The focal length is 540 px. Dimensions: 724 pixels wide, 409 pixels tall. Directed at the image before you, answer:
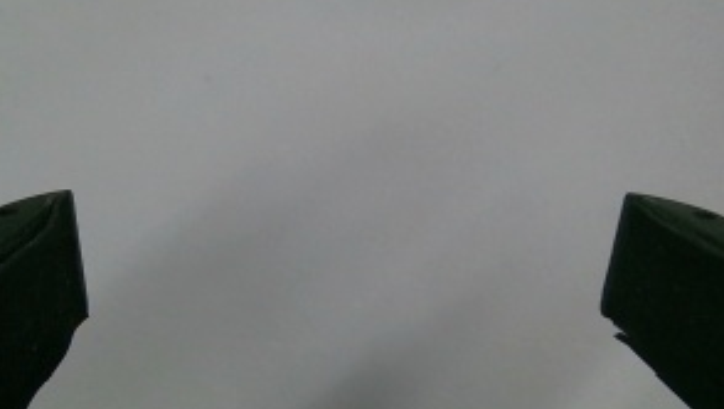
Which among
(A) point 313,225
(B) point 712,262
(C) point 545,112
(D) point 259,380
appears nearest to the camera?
(B) point 712,262

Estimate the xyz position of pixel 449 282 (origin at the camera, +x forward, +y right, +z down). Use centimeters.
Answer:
(17.0, 2.7, 2.4)

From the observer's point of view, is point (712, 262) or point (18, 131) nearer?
point (712, 262)

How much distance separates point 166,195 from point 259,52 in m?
0.070

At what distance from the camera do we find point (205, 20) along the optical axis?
21.6cm

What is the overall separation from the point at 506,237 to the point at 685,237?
97 mm

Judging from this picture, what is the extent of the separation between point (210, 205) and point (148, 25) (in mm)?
90

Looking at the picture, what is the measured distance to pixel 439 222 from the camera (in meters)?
0.179

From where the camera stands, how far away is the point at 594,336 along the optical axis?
164 mm

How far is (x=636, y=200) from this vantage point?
0.297 ft

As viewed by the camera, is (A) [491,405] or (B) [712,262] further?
(A) [491,405]

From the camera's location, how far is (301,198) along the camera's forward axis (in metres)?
0.181

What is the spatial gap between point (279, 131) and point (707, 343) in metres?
0.145

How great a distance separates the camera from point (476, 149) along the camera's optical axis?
19.2 centimetres

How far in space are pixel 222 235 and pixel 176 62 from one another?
0.078 m

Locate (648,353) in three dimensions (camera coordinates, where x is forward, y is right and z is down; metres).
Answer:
(0.089, 0.045, 0.023)

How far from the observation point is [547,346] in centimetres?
16.2

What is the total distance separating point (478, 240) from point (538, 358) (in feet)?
0.129

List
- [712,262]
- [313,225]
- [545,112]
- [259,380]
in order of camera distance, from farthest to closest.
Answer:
[545,112], [313,225], [259,380], [712,262]

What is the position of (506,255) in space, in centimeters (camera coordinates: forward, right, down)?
(17.5, 4.5, 1.6)

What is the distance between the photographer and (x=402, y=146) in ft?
0.628

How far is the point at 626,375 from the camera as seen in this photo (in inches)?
6.28
